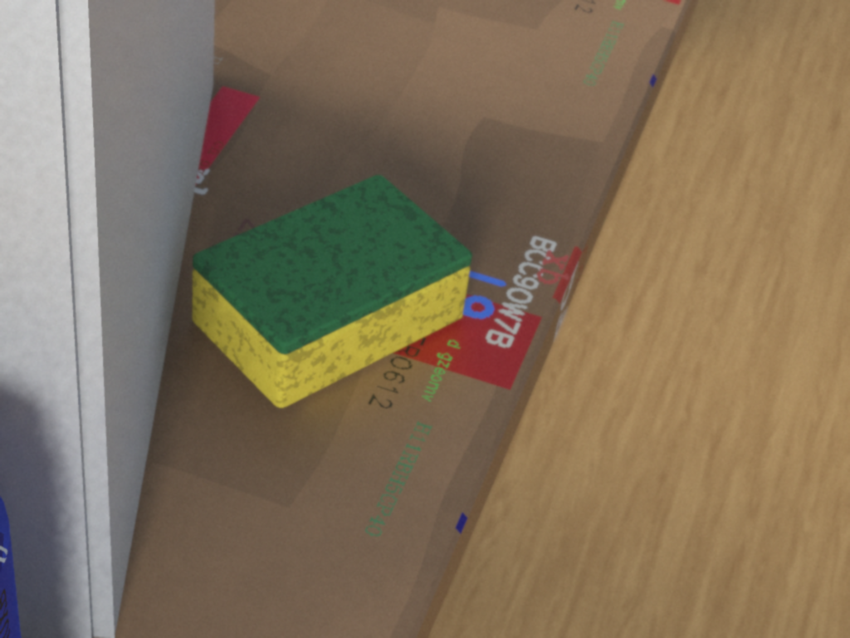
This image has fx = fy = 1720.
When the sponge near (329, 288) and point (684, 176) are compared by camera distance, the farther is point (684, 176).
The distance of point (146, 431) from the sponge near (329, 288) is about eighty-three millimetres.
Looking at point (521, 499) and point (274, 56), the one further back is point (521, 499).
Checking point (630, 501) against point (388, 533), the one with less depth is point (388, 533).
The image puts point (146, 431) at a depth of five hundred eighty-two millimetres.
